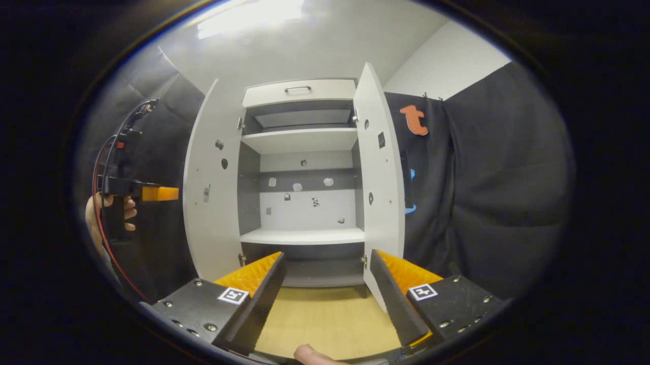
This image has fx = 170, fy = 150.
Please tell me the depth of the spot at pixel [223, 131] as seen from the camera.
40.2 cm
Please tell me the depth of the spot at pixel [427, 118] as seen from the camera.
87.8 cm
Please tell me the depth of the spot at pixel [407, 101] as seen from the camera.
92.1 cm
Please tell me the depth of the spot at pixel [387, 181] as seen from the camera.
31.6 cm
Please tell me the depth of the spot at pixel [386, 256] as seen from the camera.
13.1 cm
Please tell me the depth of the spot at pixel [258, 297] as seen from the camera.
7.2 cm
